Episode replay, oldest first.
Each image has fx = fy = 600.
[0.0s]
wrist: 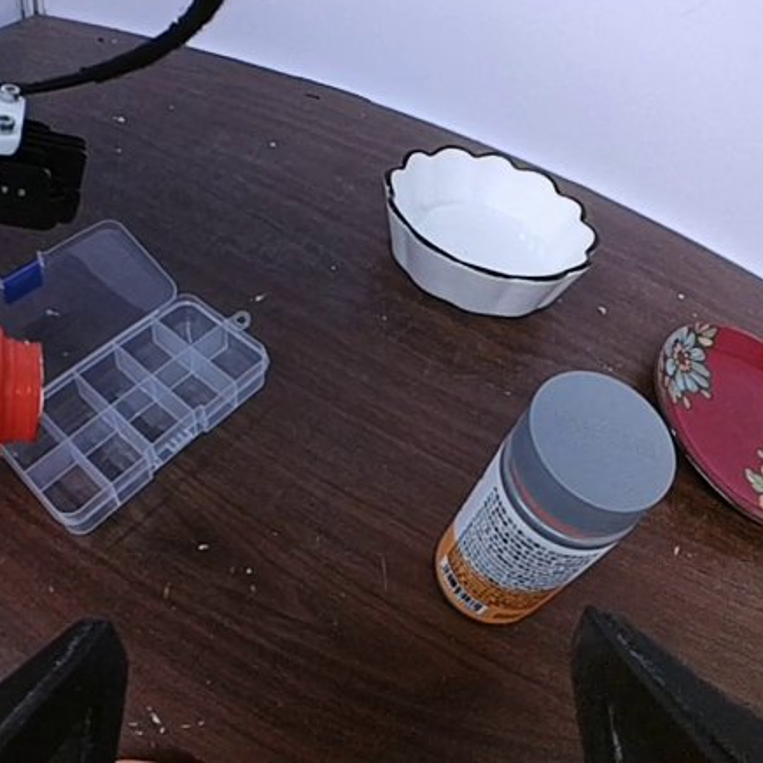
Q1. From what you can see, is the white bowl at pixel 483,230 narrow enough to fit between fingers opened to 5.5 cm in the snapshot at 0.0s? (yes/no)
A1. no

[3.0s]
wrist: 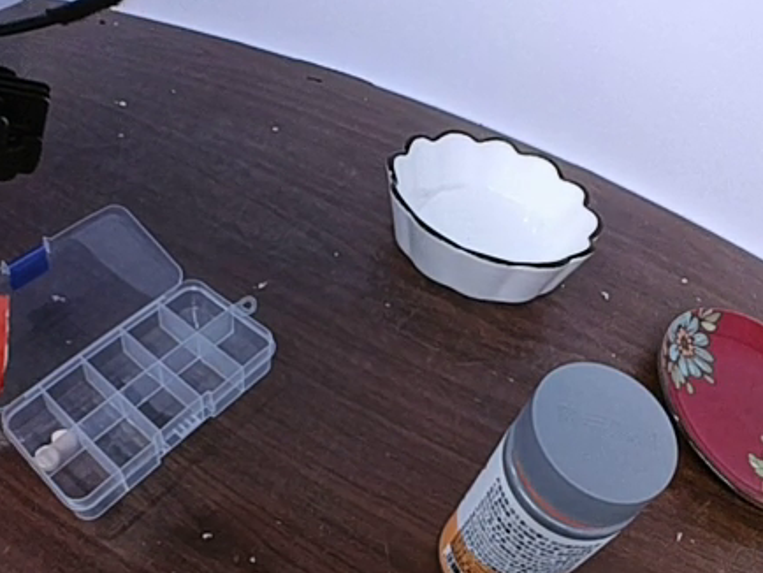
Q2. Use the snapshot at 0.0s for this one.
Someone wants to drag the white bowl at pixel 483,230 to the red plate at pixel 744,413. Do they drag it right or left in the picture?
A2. right

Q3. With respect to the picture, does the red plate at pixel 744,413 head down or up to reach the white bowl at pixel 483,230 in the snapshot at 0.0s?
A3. up

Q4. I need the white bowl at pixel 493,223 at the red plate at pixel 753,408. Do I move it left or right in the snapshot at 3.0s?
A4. right

